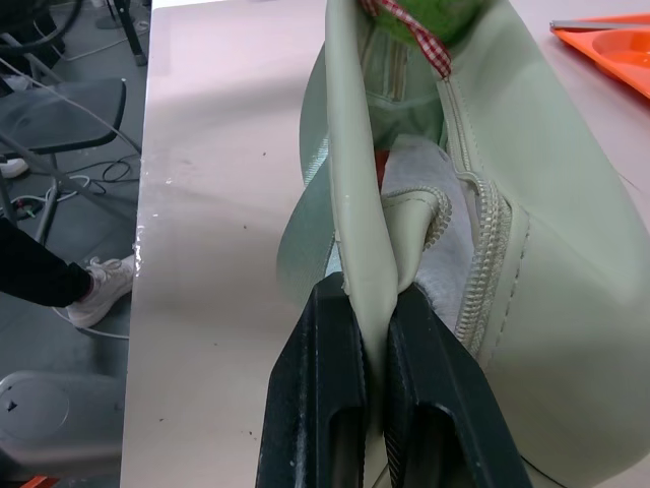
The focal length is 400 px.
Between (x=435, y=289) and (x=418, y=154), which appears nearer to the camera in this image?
(x=435, y=289)

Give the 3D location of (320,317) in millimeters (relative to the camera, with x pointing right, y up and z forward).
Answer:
(0, -13, 70)

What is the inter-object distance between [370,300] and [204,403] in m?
0.176

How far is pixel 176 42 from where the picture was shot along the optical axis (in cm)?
53.1

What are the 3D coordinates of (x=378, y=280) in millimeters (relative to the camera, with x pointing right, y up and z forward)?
(10, -7, 71)

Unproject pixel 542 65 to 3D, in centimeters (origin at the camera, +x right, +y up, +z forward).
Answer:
(7.2, 5.8, 13.0)

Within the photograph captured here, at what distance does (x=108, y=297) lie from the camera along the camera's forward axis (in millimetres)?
1126

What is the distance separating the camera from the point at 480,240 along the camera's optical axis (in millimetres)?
84

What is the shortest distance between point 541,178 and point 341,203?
0.208 ft

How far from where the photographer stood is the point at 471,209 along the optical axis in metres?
0.092

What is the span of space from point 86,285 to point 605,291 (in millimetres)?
1205

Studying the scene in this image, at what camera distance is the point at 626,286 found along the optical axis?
0.082 meters

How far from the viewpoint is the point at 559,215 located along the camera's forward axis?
0.318 feet

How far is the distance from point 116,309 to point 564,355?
127.4 centimetres

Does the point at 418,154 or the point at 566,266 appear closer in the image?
the point at 566,266

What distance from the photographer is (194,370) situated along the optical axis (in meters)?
0.225

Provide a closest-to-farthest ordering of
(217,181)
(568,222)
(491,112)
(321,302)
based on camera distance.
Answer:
(321,302), (568,222), (491,112), (217,181)

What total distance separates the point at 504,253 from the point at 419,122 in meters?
0.086

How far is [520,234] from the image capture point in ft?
0.279

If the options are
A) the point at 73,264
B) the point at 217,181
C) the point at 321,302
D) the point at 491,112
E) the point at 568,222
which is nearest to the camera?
the point at 321,302

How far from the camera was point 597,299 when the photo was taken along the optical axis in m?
0.081

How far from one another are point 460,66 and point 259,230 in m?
0.190
